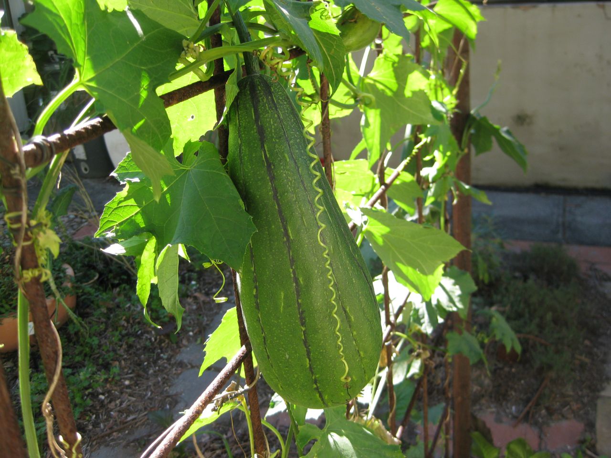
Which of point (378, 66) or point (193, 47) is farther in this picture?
point (378, 66)

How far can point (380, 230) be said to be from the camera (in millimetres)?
1003

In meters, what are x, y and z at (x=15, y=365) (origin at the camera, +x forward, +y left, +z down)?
(1.05, 0.54, 0.25)

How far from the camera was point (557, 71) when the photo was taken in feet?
13.5

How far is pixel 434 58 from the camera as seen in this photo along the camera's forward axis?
4.84ft

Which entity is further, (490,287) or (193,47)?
(490,287)

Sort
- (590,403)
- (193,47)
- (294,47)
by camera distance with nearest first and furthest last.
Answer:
(193,47), (294,47), (590,403)

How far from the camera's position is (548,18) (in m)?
4.00

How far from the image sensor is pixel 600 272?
3234 millimetres

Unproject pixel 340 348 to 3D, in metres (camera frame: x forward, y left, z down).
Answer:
(0.68, -0.04, 0.14)

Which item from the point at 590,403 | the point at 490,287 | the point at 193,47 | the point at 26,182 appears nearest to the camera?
the point at 26,182

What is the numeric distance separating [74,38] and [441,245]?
76cm

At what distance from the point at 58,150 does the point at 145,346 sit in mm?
1314

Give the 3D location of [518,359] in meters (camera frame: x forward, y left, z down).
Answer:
(2.34, -0.88, 0.54)

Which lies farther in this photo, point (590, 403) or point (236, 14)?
point (590, 403)

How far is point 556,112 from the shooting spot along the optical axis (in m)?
4.21

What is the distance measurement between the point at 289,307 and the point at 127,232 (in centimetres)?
20

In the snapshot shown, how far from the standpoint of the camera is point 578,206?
408cm

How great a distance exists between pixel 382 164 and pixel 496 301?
2.01 m

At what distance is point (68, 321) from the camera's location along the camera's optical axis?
56.8 inches

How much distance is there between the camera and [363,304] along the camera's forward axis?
708mm

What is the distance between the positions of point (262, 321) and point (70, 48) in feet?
1.18

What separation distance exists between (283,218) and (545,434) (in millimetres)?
2000
